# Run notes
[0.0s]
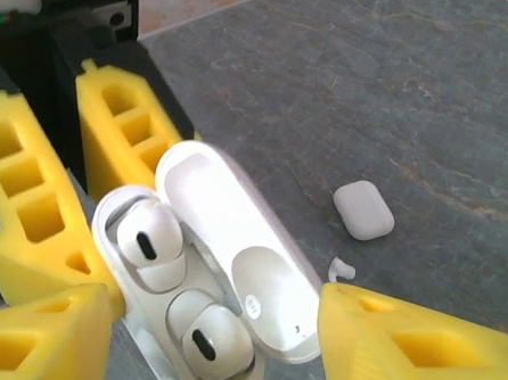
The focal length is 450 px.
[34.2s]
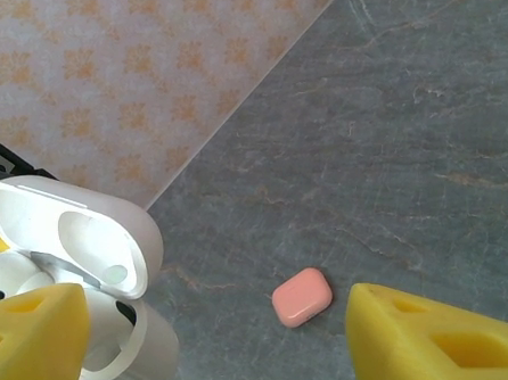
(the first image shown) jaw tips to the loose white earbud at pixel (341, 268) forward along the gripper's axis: 23.7 centimetres
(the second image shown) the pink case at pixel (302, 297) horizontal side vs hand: Right
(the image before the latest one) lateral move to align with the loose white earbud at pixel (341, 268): Right 11.3 centimetres
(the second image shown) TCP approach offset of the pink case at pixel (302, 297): 25.6 centimetres
